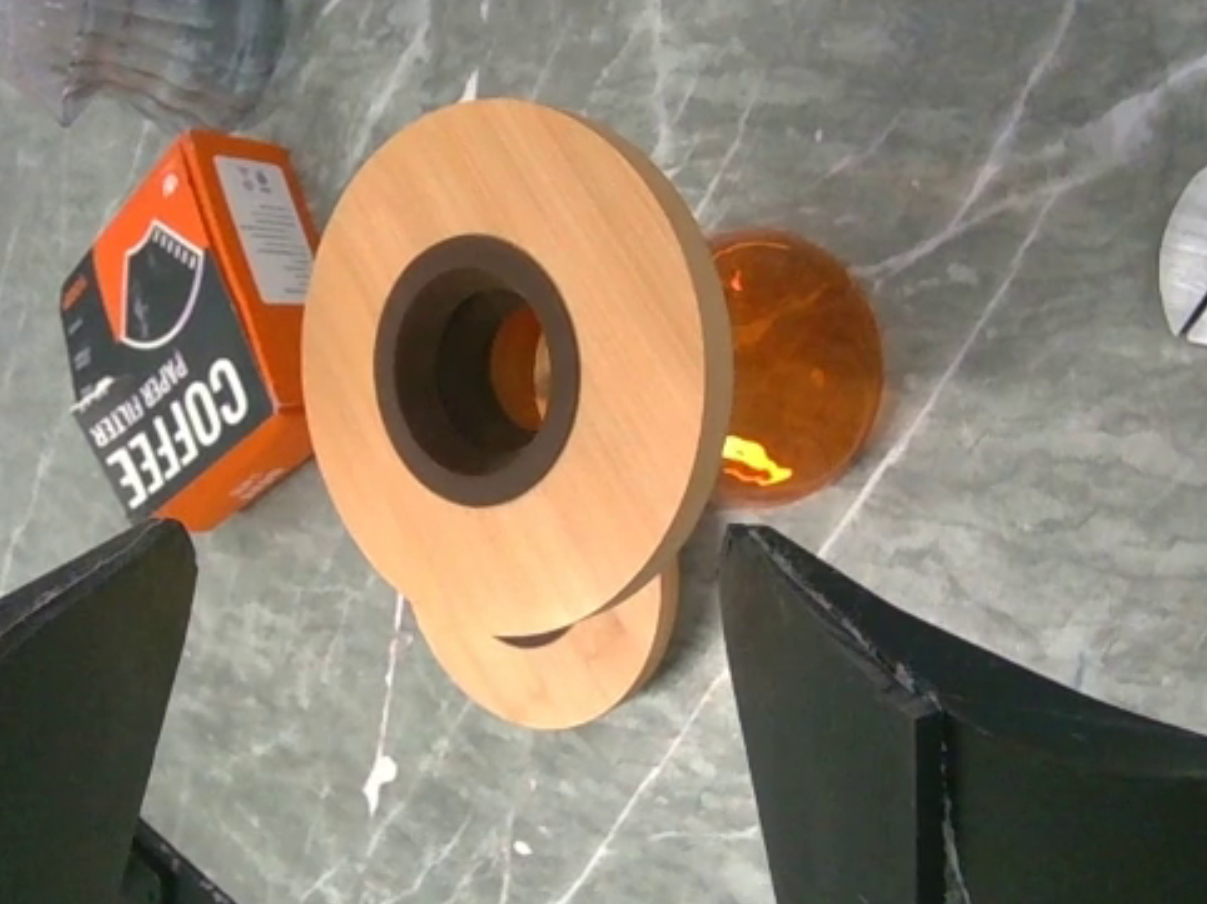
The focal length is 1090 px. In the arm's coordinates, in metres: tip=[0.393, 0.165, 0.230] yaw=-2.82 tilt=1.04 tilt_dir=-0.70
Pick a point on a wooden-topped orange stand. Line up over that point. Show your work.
Wooden-topped orange stand: at (519, 374)
Spot straight below the gripper: (985, 444)
Gap right in the picture ≈ -0.074 m
Gap up in the picture ≈ 0.021 m
Picture right, in the arm's axes = (cos(yaw), sin(yaw)) = (cos(-2.82), sin(-2.82)) = (-0.949, -0.316)
Picture up, in the arm's axes = (-sin(yaw), cos(yaw)) = (0.316, -0.949)
Move = gap right × picture right + gap up × picture up = -0.074 × (-0.949, -0.316) + 0.021 × (0.316, -0.949) = (0.077, 0.003) m
Goal = tip + move = (0.393, 0.165) + (0.077, 0.003) = (0.470, 0.168) m
Distance to move = √(0.077² + 0.003²) = 0.077 m
Lined up already (within 0.02 m)? 0.077 ≥ 0.02, so no
